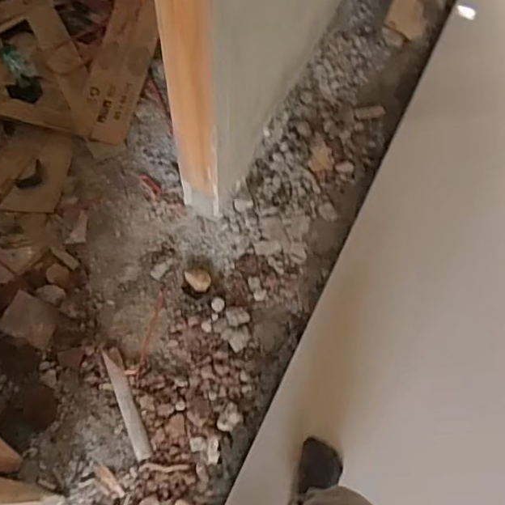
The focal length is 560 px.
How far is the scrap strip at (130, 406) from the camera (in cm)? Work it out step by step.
Endpoints: (104, 350), (141, 461)
True span ≈ 28.2 cm
Apparent span = √((141 - 104)² + (461 - 350)²) = 117 px
Distance = focal length × true span / apparent span = 560 × 28.2 / 117 = 135.0 cm
